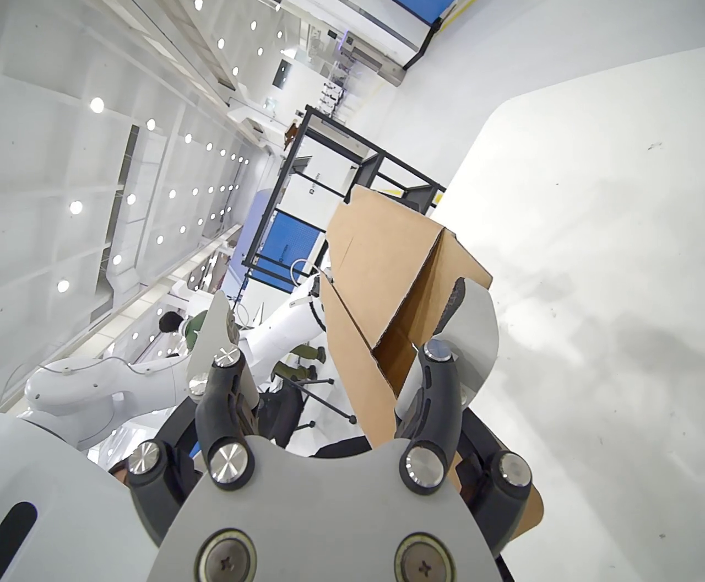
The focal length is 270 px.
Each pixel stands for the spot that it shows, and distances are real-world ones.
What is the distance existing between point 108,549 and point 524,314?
0.534 meters

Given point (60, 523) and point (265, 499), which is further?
point (60, 523)

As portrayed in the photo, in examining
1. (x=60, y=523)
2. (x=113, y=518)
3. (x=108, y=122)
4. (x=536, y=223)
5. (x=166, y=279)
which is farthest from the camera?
(x=166, y=279)

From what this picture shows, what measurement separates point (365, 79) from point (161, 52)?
2996mm

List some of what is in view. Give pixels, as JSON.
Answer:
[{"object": "carton wall", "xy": [380, 260]}]

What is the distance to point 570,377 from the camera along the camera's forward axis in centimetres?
26.6

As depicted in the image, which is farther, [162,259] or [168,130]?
[162,259]

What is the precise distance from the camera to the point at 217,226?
19.287 feet

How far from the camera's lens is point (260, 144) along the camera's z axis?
220.67 inches

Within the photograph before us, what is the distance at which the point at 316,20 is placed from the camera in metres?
3.221

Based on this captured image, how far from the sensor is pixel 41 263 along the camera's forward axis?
2.935m

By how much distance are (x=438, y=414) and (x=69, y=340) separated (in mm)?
5382

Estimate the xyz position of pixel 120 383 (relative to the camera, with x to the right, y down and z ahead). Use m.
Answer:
(-0.339, 0.161, 0.412)

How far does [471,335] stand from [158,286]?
5.919m

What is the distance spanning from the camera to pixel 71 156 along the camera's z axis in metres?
2.829

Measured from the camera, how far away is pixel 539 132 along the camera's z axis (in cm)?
41.6

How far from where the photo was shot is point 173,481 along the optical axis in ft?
0.216

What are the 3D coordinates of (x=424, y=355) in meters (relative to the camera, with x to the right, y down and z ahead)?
(0.029, 0.024, 0.084)
